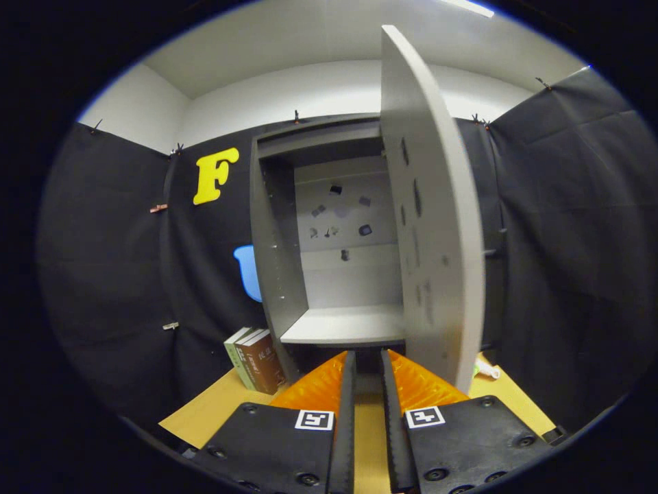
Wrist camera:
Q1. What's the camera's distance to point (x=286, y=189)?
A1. 71.7 centimeters

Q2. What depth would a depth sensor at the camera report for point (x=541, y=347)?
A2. 57.1 centimeters

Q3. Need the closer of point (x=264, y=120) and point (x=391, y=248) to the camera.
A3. point (x=391, y=248)

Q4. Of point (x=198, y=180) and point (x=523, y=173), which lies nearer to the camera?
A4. point (x=523, y=173)

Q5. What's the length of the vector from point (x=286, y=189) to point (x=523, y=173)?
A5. 102.5 centimeters

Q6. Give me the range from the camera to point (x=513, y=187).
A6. 76.3 centimeters

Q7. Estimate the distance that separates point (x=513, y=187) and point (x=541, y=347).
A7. 90.2 centimeters

